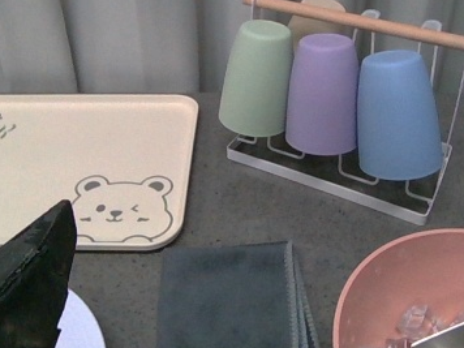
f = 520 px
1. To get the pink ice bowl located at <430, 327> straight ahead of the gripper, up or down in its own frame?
down
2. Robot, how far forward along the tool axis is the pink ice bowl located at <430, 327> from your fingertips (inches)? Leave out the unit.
6.4
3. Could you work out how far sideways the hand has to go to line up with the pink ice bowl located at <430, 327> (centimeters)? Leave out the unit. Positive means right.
+13.2
